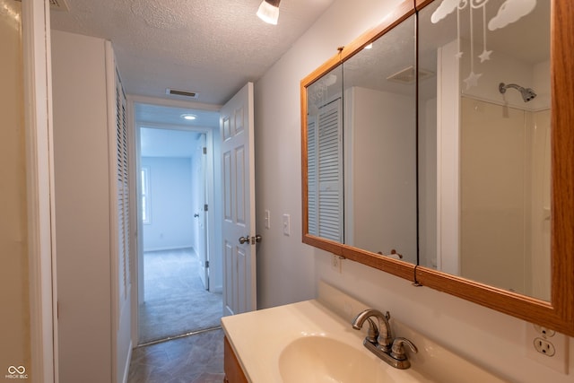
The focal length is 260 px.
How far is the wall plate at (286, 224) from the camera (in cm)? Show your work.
Edge pixels: (286, 213), (286, 235)
True size ≈ 13.6 cm
Size in pixels = 235 − 213 = 22 px
Distance from the camera = focal length × true size ÷ size in pixels = 260 × 13.6 ÷ 22 = 160.7 cm
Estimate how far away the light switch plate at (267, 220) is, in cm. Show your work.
Edge pixels: (267, 209), (267, 229)
True size ≈ 14.4 cm
Size in pixels = 229 − 209 = 20 px
Distance from the camera = focal length × true size ÷ size in pixels = 260 × 14.4 ÷ 20 = 187.2 cm
